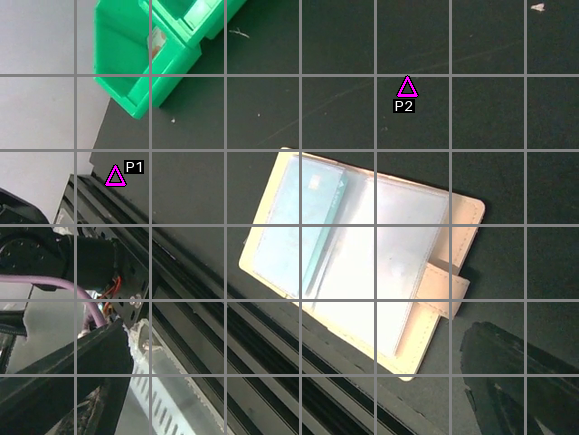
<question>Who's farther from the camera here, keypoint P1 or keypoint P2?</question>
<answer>Keypoint P1 is further.</answer>
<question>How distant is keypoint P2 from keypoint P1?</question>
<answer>Best guess: 44 cm.</answer>
